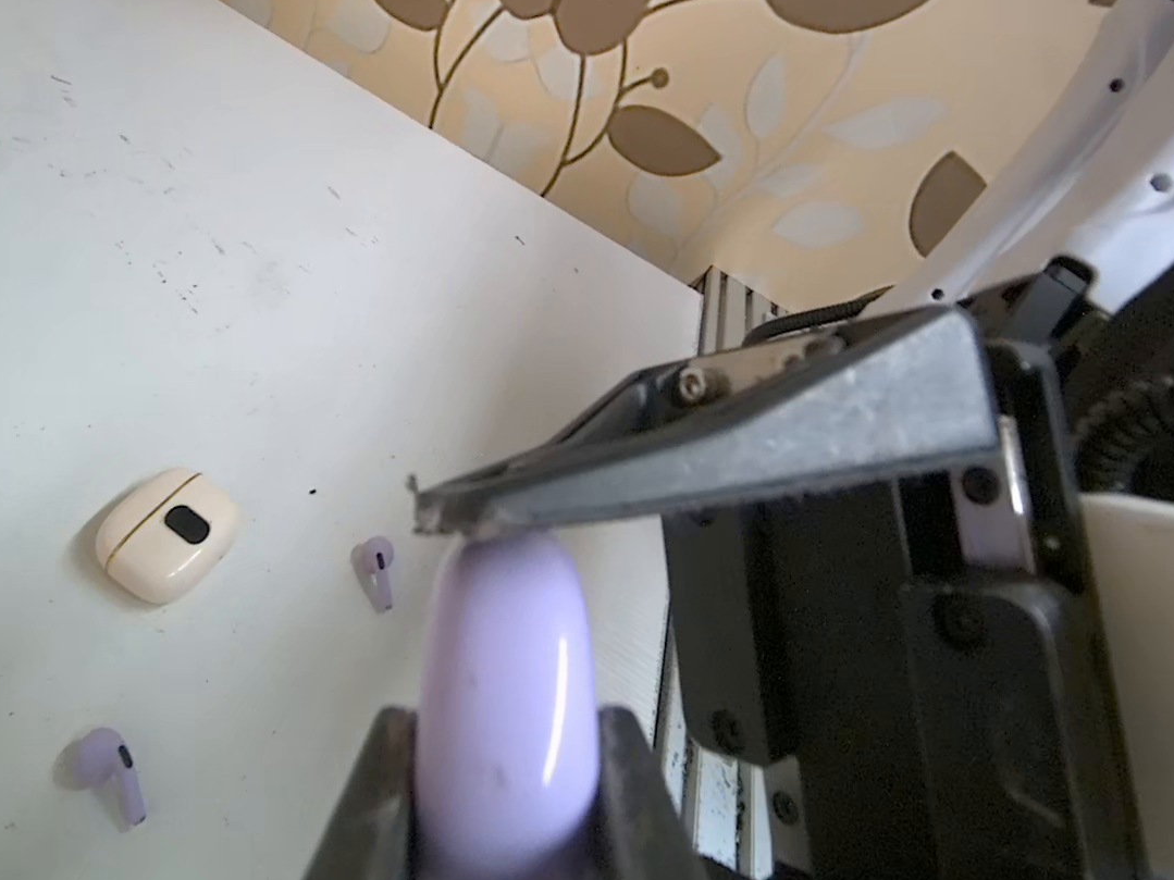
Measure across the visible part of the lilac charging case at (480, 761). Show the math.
Real size: about 1.9 cm
Opposite edges: (415, 761), (598, 761)
Size in pixels = 598 - 415 = 183 px
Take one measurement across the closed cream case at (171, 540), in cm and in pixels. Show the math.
Real size: about 4.6 cm
Opposite edges: (124, 493), (205, 575)
Size in pixels = sqrt((205 - 124)^2 + (575 - 493)^2) = 115 px
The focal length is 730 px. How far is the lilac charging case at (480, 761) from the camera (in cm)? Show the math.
Depth = focal length * real size / size in pixels = 730 * 1.9 / 183 = 7.6 cm
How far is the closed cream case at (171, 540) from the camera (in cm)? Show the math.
Depth = focal length * real size / size in pixels = 730 * 4.6 / 115 = 29.2 cm
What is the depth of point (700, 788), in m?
0.339
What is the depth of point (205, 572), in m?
0.303
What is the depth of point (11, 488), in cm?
30.3
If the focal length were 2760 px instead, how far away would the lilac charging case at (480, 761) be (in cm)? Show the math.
Depth = focal length * real size / size in pixels = 2760 * 1.9 / 183 = 28.7 cm
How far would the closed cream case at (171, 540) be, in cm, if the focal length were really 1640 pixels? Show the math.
Depth = focal length * real size / size in pixels = 1640 * 4.6 / 115 = 65.6 cm
